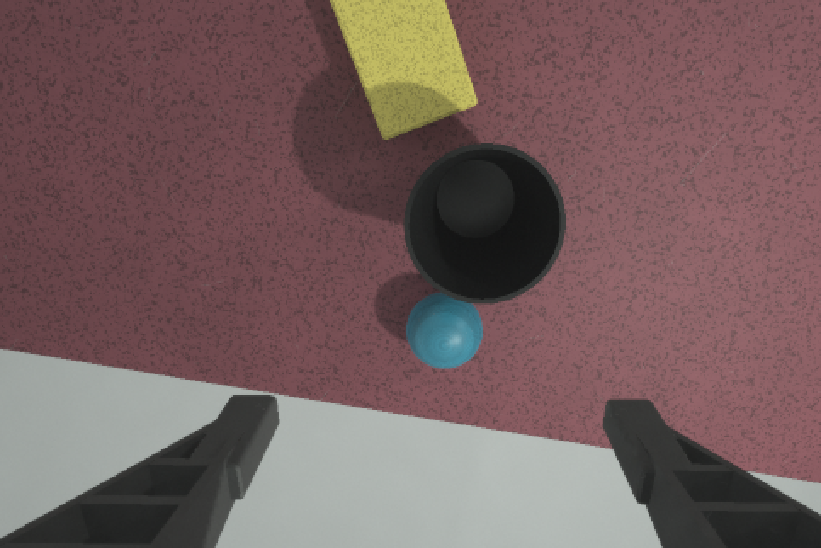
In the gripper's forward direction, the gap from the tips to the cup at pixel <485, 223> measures 297 mm.
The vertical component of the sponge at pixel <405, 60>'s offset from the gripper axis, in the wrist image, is 78 mm up.
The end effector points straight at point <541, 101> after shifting 68 mm right and 54 mm up.
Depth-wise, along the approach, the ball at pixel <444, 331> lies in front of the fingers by 243 mm.
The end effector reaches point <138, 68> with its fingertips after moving 210 mm left, 74 mm up and 308 mm forward.
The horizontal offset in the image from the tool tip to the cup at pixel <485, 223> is 31 mm right.
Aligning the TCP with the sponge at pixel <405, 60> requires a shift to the left.
